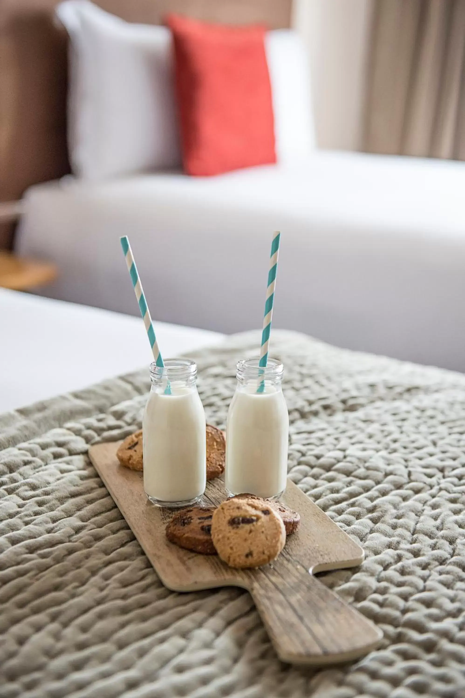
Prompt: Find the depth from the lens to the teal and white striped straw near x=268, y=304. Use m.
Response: 1.10 metres

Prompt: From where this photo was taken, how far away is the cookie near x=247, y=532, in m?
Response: 1.02 metres

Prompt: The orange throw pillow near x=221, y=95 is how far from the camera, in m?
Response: 2.76 metres

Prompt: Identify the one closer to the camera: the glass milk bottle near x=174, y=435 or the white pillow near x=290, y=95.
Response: The glass milk bottle

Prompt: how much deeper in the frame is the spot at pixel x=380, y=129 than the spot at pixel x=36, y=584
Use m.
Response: 3.25 metres

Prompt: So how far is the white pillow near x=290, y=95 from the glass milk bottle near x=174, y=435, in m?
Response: 2.24 metres

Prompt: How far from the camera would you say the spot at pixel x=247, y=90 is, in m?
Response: 2.84 metres

